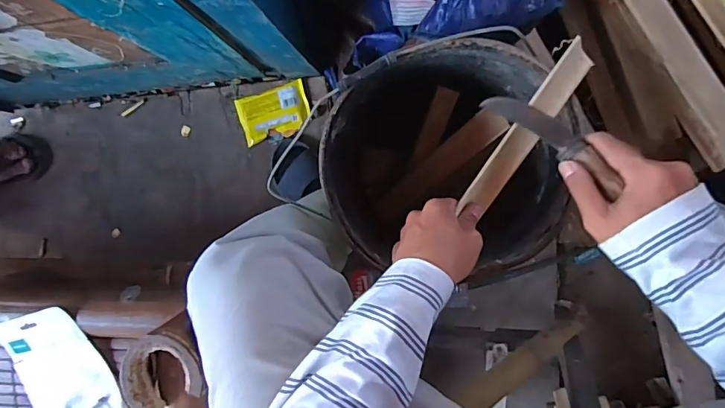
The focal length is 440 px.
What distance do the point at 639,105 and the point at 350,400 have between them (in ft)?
2.048

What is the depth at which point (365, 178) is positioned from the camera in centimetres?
83.2

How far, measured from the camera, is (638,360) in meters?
0.853

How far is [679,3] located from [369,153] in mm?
508

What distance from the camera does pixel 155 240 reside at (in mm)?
937

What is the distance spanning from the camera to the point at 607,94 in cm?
71.5

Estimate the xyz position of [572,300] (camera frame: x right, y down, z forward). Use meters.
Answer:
(0.407, 0.187, 0.855)

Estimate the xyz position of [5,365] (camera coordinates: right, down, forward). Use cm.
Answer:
(-51.3, 23.2, 63.3)

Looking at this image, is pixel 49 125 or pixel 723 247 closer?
pixel 723 247

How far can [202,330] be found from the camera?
0.402 metres

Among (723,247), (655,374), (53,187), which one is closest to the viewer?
(723,247)

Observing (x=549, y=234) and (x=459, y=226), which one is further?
(x=549, y=234)

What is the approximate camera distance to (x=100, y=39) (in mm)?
652

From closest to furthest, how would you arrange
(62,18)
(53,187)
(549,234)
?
(549,234) → (62,18) → (53,187)

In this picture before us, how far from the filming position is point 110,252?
93.1cm

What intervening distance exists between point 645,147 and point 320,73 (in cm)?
58.6

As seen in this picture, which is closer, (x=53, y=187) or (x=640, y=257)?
(x=640, y=257)

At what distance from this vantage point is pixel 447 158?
695 millimetres

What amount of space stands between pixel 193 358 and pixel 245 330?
6.6 cm

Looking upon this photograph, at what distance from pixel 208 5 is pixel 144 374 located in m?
0.421

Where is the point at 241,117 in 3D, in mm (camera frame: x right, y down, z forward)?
(-247, -177, 898)

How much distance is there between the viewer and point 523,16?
0.546 m

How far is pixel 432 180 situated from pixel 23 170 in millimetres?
863
